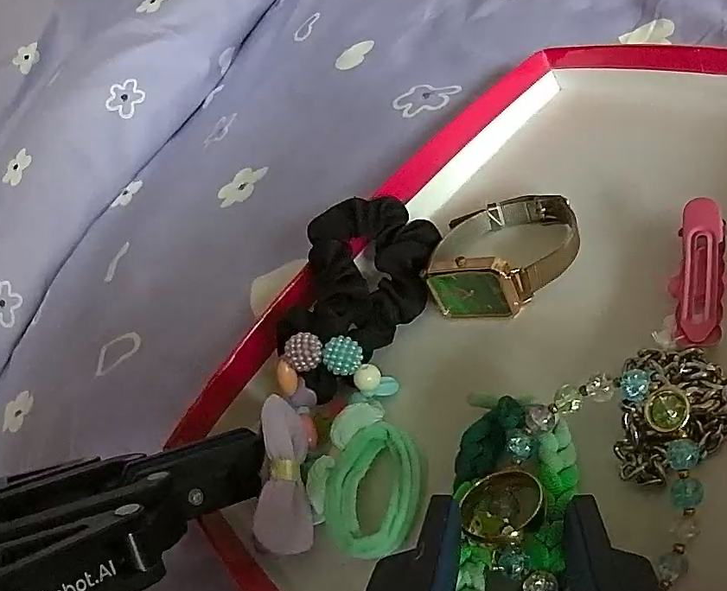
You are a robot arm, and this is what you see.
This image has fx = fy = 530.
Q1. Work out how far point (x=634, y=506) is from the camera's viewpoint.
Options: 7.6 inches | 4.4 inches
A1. 4.4 inches

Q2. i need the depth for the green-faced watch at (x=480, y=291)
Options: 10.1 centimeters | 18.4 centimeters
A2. 18.4 centimeters

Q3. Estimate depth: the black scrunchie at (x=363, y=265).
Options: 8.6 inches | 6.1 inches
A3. 8.6 inches

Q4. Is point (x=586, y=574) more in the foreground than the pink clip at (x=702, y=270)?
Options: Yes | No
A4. Yes

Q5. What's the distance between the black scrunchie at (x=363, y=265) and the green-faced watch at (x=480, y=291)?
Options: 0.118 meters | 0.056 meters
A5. 0.056 meters

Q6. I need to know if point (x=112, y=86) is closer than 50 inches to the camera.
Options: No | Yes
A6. Yes

